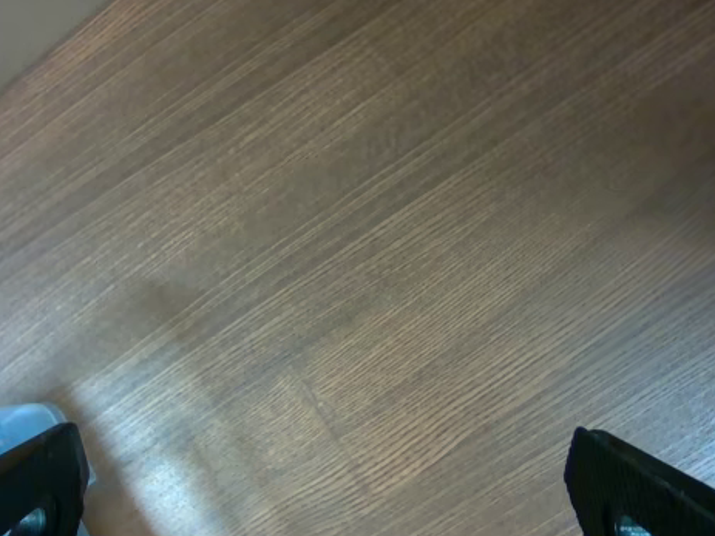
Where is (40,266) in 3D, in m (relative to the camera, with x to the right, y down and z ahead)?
(-0.220, -0.001, 0.338)

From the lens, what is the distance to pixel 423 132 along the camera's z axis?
32.6 centimetres

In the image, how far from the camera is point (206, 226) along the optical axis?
33.1 cm

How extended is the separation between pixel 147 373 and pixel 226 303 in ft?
0.232

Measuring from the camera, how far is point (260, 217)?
0.329 meters

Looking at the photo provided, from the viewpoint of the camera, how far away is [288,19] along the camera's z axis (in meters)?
0.339

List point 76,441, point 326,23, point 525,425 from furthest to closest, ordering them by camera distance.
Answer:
1. point 326,23
2. point 525,425
3. point 76,441

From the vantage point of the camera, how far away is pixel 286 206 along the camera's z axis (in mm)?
328

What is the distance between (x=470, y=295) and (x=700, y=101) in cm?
18.6

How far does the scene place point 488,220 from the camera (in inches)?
12.56

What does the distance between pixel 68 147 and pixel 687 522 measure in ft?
1.275

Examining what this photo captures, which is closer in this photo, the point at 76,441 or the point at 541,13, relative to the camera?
the point at 76,441

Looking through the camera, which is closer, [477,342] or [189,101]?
[477,342]

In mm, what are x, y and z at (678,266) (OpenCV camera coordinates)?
(194, -1, 309)

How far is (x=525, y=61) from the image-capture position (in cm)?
32.5

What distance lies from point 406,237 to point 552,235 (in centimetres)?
9.0

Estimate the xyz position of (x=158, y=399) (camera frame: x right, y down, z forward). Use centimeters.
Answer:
(-13.2, 8.7, 32.5)

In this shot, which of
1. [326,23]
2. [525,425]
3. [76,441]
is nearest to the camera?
[76,441]

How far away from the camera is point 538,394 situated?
30.8 cm

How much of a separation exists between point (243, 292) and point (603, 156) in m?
0.244

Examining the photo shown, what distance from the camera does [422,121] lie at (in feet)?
1.072

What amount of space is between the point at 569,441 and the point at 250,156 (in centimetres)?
26.8

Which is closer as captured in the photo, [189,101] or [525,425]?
[525,425]
